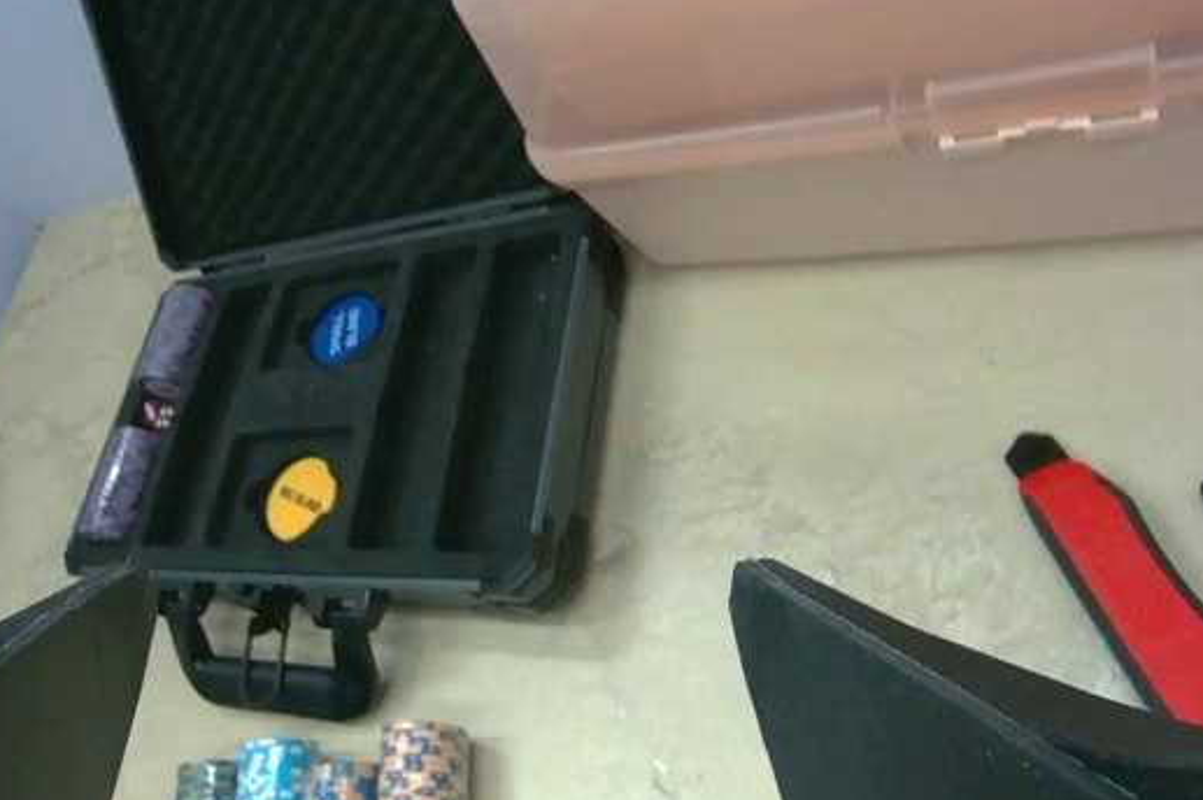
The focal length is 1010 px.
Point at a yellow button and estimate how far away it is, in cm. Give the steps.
Pixel: (305, 484)
Opposite edges: (266, 524), (329, 472)
Apparent size = √((329 - 266)² + (524 - 472)²) = 82 px
Actual size ≈ 4.7 cm
Distance = focal length · actual size / apparent size = 1010 · 4.7 / 82 = 57.9 cm
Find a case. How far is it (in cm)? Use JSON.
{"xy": [340, 182], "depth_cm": 62.7}
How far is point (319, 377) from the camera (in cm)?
56.8
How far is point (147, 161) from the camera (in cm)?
68.9
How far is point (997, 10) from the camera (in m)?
0.335
